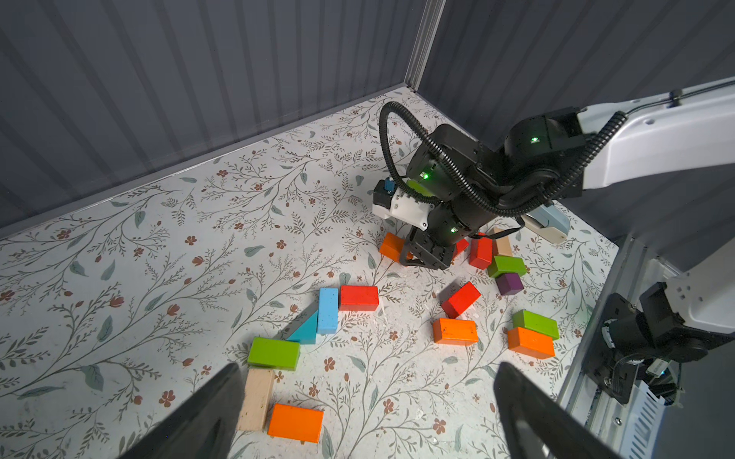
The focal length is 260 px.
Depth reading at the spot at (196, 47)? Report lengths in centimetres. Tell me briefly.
About 41.9 cm from the camera.
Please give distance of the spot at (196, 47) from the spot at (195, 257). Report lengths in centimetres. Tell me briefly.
About 32.0 cm apart.
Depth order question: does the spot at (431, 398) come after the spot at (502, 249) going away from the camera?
no
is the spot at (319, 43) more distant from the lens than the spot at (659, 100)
yes
